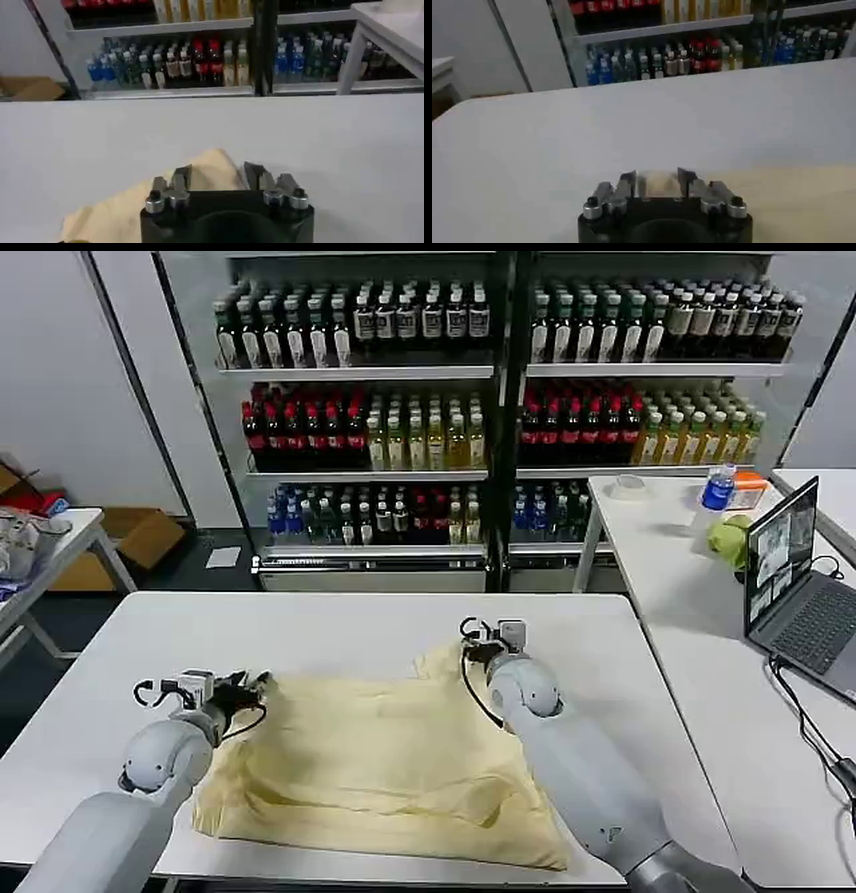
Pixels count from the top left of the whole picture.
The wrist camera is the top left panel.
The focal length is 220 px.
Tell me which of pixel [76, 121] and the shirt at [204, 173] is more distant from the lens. pixel [76, 121]
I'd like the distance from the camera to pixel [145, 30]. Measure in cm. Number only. 99.4
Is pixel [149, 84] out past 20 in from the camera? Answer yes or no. Yes.
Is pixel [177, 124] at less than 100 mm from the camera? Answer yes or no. No.
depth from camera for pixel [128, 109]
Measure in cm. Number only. 33.7
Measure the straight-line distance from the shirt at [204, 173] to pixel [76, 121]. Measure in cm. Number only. 22.6
